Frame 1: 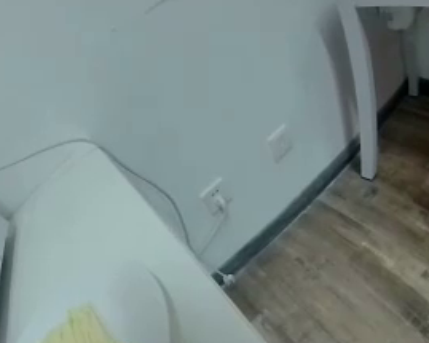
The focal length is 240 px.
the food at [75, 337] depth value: 4.5 inches
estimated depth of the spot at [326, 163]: 41.1 inches
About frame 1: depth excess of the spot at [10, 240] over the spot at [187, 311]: 8.0 inches
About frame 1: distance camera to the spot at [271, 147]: 32.7 inches
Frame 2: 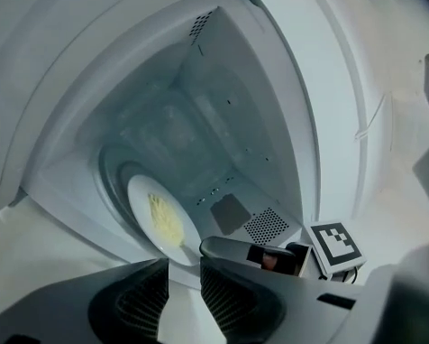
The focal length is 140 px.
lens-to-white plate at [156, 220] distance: 5.9 inches
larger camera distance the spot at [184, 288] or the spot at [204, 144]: the spot at [204, 144]
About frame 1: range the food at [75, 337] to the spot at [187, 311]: 3.2 inches
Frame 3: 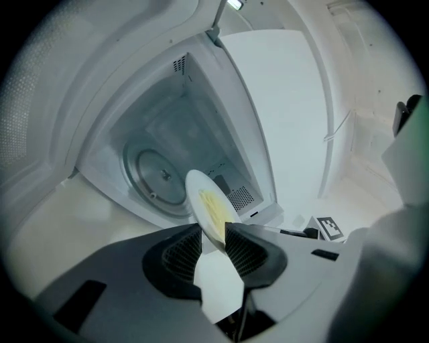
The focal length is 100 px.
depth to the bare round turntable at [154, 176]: 8.1 inches
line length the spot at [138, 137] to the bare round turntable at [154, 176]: 5.1 inches
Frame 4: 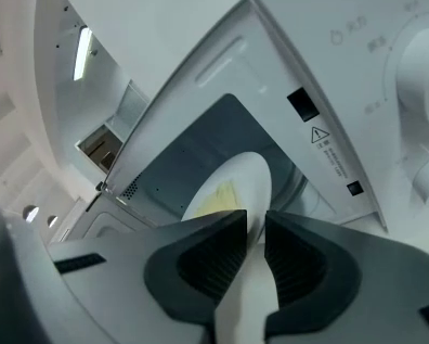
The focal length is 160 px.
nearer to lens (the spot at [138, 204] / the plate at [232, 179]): the plate at [232, 179]
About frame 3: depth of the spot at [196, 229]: 3.8 inches
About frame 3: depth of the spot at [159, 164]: 9.9 inches
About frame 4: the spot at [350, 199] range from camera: 5.1 inches
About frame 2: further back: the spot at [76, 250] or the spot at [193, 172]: the spot at [193, 172]
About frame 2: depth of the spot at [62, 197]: 2.9 inches
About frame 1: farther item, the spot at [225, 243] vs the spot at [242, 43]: the spot at [225, 243]
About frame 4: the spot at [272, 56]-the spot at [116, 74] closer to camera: the spot at [272, 56]
